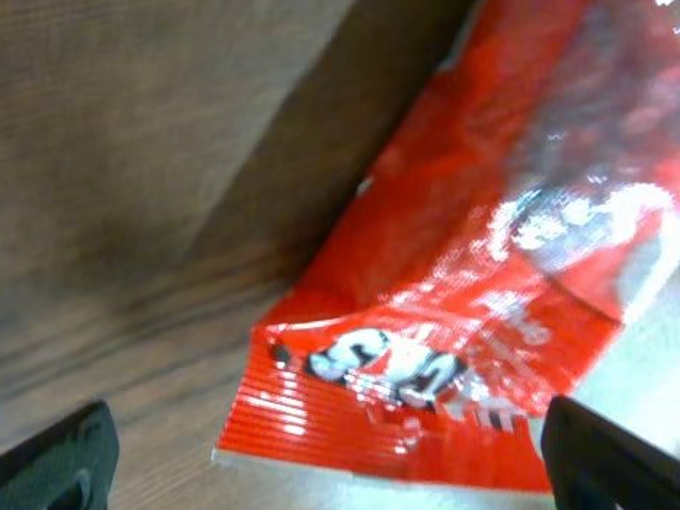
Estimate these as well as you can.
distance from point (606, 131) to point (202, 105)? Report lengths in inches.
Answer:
4.0 in.
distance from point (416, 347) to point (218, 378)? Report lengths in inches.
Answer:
2.1 in.
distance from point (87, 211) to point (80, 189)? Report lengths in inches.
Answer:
0.2 in.
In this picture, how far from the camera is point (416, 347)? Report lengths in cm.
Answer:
12.4 cm.
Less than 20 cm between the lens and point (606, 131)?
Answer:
Yep.
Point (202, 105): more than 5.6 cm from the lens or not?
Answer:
Yep.
